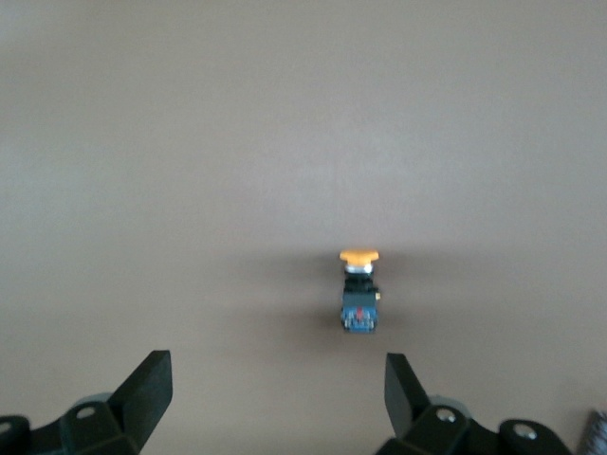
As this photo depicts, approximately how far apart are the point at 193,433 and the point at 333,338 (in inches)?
7.98

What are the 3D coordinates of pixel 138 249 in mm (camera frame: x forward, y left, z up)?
(420, 192, -24)

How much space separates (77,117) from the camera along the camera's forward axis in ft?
1.384

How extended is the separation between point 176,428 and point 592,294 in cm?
46.8

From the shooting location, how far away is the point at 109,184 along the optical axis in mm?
421

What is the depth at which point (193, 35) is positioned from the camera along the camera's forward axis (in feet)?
1.302

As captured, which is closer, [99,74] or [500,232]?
[500,232]

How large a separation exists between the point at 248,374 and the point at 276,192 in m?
0.205

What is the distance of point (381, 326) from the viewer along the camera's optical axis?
0.386m

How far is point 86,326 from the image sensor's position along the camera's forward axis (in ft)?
1.427

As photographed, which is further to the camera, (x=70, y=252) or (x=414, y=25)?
(x=70, y=252)

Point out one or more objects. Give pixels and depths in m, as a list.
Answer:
- orange-capped button [359, 288]: 0.361 m

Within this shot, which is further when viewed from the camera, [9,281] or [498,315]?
[9,281]

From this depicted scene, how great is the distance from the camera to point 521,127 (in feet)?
1.166

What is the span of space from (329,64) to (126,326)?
0.372 metres

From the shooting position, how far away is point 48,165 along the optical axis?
430 millimetres

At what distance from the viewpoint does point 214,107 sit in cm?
39.8

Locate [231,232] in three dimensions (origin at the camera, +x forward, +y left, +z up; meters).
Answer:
(0.403, 0.081, -0.004)
